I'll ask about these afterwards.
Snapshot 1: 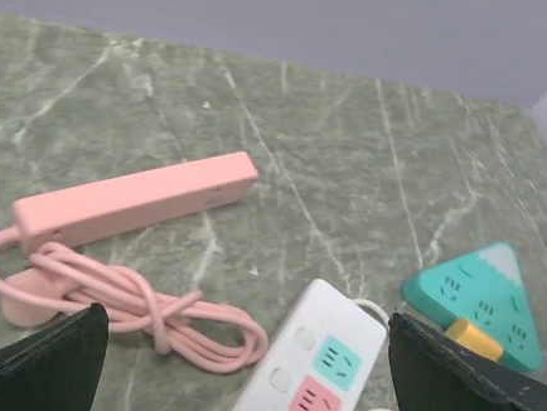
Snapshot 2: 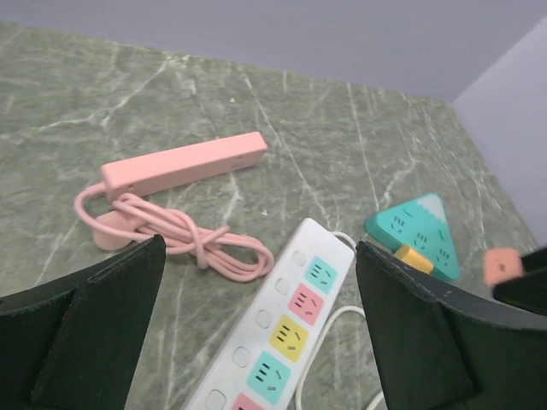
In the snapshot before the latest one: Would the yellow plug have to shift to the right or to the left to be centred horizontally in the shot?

Left

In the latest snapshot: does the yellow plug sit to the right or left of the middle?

Right

